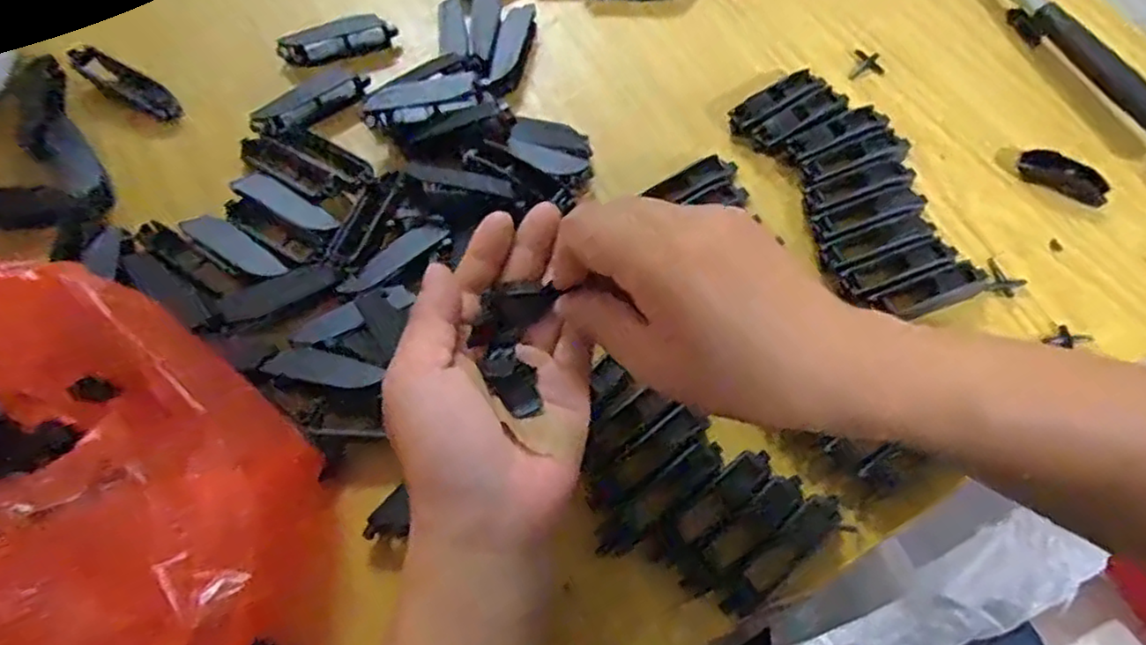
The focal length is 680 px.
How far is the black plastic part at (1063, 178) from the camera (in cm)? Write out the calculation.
Endpoints: (1018, 157), (1108, 192)
Real size ~ 5.7 cm
Size in the image = sqrt((1108 - 1018)**2 + (192 - 157)**2) = 97 px
Depth = focal length * real size / size in the image = 680 * 5.7 / 97 = 40.0 cm
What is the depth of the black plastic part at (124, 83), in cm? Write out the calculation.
Endpoints: (66, 52), (182, 115)
Real size ~ 8.3 cm
Size in the image = sqrt((182 - 66)**2 + (115 - 52)**2) = 132 px
Depth = focal length * real size / size in the image = 680 * 8.3 / 132 = 42.8 cm
